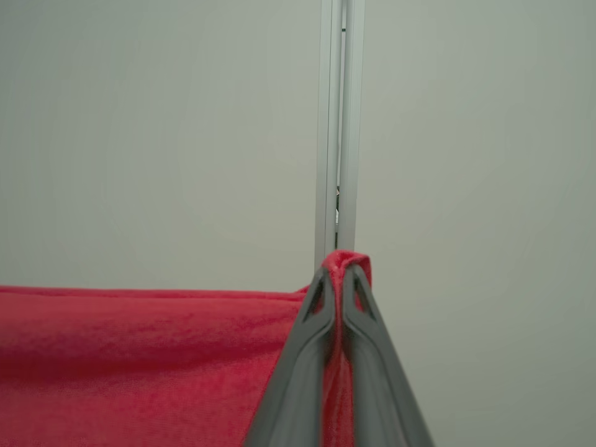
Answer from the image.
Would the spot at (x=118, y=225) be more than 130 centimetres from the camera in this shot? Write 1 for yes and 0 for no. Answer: 0
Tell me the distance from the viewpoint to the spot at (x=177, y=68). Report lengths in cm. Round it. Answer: 63 centimetres
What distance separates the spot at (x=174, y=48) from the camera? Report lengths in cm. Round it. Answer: 63 centimetres
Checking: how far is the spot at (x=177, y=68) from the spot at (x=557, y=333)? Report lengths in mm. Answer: 828 millimetres
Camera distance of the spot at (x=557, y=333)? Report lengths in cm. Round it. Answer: 44 centimetres
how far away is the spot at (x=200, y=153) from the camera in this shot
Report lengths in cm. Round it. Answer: 63 centimetres
